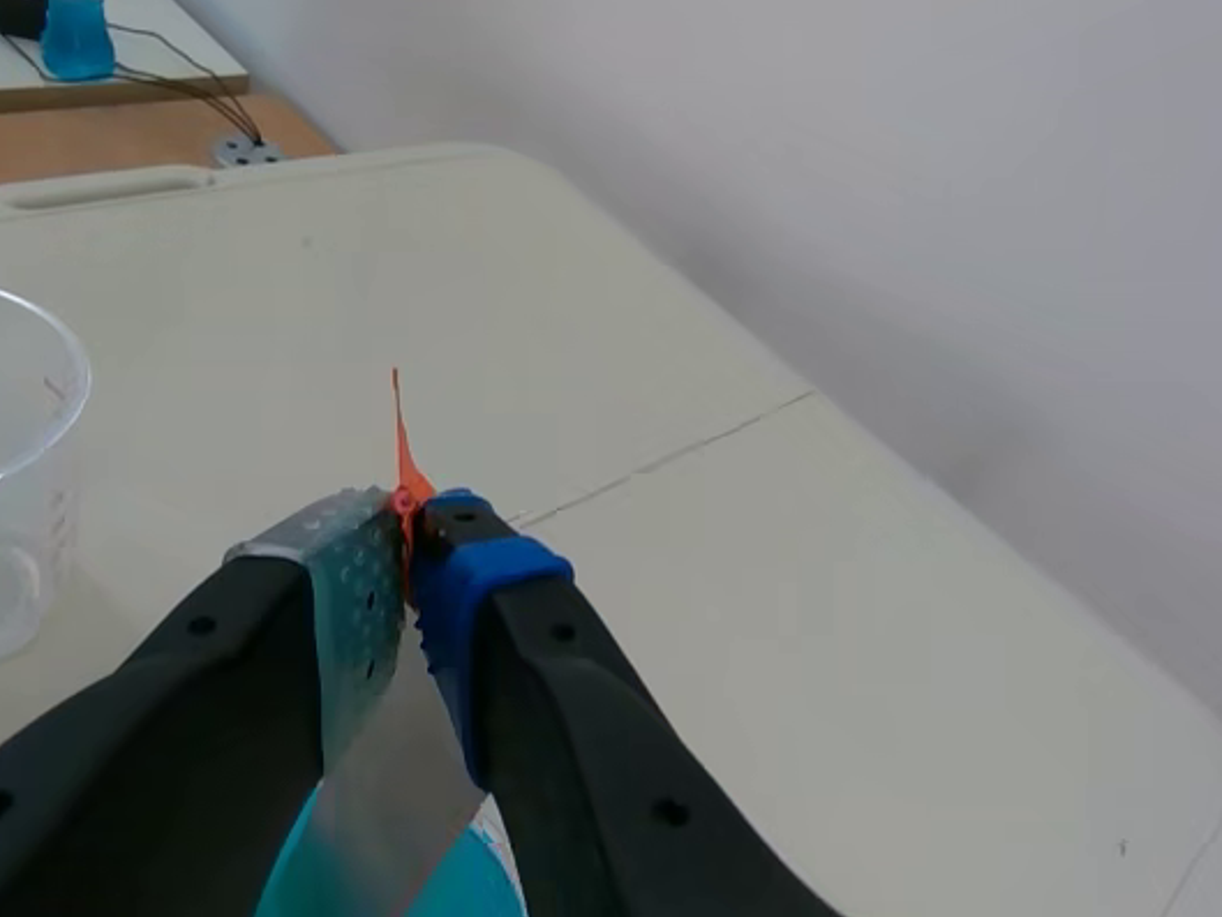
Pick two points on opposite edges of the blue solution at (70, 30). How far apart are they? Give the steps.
Real size ≈ 5.8 cm
Endpoints: (45, 30), (107, 30)
Apparent size = 107 − 45 = 62 px
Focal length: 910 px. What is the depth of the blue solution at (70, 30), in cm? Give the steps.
Distance = focal length × real size / apparent size = 910 × 5.8 / 62 = 85.1 cm
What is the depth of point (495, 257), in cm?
50.3
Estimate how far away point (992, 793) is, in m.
0.352
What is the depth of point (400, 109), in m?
0.867
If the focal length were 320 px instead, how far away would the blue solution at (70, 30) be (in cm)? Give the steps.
Distance = focal length × real size / apparent size = 320 × 5.8 / 62 = 29.9 cm
